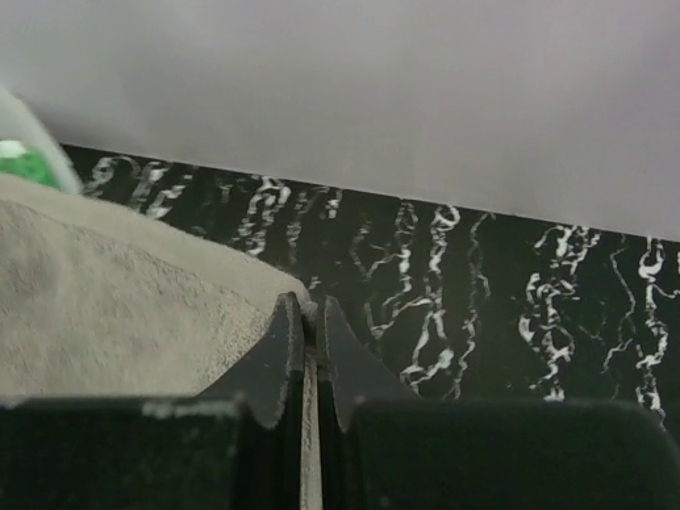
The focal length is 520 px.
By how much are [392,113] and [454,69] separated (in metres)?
0.083

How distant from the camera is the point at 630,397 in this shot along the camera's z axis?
19.49 inches

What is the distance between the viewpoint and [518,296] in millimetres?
551

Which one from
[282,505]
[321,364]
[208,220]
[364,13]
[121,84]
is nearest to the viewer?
[282,505]

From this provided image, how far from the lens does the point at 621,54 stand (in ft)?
1.285

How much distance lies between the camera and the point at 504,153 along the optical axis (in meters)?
0.517

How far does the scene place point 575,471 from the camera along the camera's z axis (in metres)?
0.032

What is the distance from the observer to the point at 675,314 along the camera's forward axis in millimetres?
532

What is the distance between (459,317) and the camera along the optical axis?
54.4 cm

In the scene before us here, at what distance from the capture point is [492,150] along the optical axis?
1.702 feet

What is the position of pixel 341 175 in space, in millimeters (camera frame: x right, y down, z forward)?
(1, -95, 616)

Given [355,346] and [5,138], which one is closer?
[355,346]

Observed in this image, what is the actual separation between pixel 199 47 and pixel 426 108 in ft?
0.745

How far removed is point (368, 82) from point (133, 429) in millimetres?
478

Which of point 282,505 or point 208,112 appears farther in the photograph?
point 208,112

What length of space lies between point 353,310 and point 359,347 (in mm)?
452

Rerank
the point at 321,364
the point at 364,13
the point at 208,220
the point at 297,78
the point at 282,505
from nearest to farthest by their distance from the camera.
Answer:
the point at 282,505 < the point at 321,364 < the point at 364,13 < the point at 297,78 < the point at 208,220

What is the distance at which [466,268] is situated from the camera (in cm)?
57.0

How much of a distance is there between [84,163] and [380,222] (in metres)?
0.411

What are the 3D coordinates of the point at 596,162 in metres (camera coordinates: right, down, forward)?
(0.244, -0.089, 0.498)

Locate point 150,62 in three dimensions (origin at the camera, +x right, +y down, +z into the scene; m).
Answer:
(-0.197, -0.200, 0.520)

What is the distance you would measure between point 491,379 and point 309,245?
24.2cm
